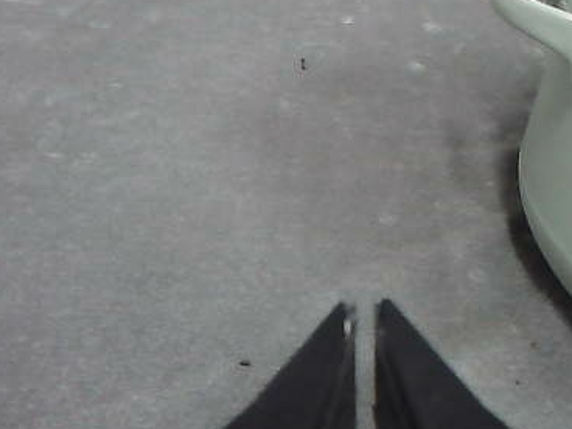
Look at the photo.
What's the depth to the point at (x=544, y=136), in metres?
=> 0.276 m.
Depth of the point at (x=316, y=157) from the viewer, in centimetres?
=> 37.6 cm.
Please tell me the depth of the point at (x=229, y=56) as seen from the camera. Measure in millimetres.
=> 467 mm.
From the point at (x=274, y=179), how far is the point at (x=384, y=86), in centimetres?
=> 12.7 cm.
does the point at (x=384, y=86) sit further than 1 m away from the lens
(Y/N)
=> N.
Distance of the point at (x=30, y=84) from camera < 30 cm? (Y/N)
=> N.
